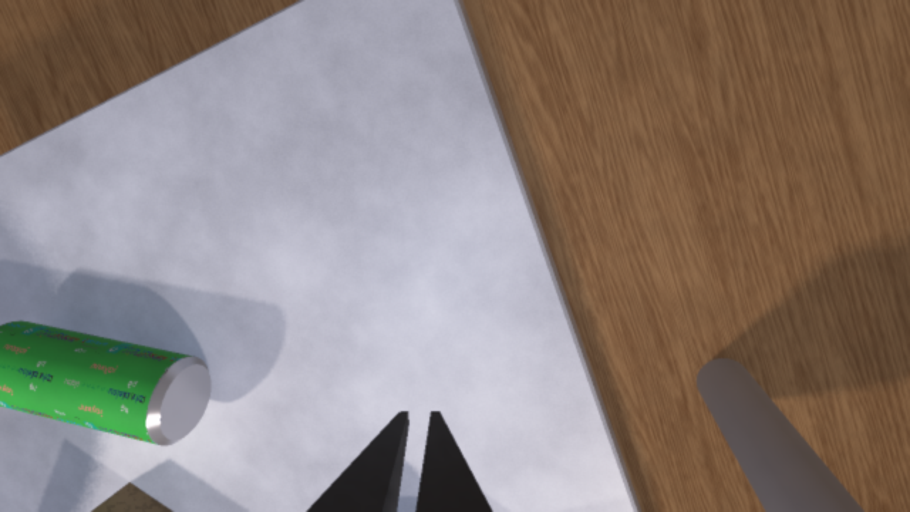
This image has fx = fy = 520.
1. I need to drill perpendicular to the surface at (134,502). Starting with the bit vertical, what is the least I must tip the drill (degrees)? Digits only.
90
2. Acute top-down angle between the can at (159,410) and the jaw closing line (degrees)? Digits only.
8
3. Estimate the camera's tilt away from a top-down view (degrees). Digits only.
16
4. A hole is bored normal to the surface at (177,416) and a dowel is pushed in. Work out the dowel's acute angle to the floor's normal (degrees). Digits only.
90
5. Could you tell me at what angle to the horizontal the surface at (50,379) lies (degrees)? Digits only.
25
